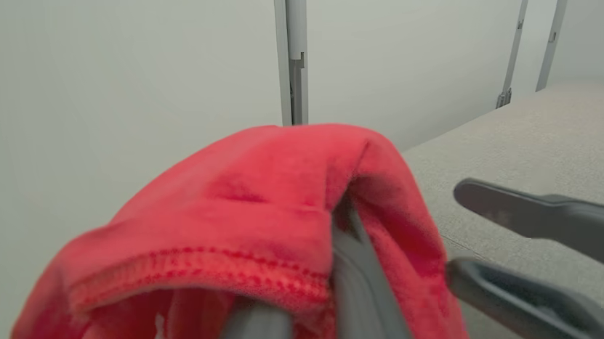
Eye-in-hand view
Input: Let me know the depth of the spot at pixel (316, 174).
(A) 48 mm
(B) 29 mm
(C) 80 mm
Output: (C)
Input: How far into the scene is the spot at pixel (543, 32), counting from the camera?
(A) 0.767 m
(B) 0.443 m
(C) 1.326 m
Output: (C)
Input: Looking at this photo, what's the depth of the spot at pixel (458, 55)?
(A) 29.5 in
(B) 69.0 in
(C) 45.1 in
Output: (C)
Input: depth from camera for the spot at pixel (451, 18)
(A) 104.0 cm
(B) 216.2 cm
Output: (A)
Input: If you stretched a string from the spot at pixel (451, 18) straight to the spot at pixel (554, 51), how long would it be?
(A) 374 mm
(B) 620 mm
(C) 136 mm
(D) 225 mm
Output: (B)
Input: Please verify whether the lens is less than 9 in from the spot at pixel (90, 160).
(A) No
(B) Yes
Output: (A)
